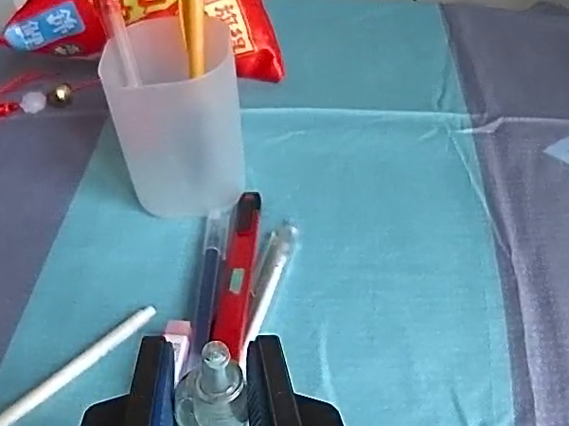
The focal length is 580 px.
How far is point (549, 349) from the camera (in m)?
0.241
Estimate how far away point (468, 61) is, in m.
0.407
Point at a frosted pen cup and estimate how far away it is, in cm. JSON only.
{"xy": [178, 130], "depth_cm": 28.7}
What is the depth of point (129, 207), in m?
0.346
